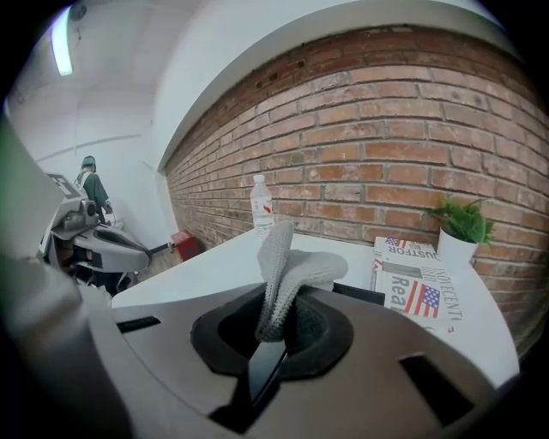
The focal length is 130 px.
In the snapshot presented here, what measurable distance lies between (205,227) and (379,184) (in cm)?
123.1

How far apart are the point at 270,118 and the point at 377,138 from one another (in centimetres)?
37.3

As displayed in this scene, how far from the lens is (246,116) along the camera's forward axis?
0.48m

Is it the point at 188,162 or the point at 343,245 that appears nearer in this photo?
the point at 343,245

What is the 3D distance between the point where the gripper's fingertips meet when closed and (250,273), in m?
0.22

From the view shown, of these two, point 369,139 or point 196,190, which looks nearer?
point 369,139

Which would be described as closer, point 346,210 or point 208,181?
point 346,210

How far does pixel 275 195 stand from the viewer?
512mm

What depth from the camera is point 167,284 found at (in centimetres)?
25.6

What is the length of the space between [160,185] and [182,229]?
3.070 feet

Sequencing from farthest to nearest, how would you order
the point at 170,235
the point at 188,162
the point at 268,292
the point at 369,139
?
the point at 170,235 > the point at 188,162 > the point at 369,139 > the point at 268,292

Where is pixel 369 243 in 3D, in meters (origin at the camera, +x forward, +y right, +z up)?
(0.346, 0.289, -0.079)

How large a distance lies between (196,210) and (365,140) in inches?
52.74

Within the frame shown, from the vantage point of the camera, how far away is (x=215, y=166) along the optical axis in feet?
2.38

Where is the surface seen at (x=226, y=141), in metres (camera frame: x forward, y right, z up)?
(0.604, -0.259, 0.407)

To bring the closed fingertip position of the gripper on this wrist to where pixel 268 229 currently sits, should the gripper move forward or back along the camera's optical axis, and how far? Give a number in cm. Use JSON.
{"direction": "forward", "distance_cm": 31.3}

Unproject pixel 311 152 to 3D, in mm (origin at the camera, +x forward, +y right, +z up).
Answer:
(377, 114, 211)

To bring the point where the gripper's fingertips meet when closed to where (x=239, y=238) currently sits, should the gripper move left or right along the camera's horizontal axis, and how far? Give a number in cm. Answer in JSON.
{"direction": "left", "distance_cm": 13.7}

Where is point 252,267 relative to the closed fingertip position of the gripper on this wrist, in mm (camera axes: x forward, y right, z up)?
(220, -54, -77)

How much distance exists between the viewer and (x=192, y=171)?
3.215 ft

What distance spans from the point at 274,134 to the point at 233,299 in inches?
20.40

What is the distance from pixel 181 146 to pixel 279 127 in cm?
120.9

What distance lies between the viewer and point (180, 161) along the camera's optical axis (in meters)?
1.14

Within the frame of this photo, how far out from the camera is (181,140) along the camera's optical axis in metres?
0.93

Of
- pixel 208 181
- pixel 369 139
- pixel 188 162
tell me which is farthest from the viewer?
pixel 188 162

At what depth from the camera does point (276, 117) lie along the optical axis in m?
0.41

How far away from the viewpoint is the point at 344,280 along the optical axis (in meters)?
0.24
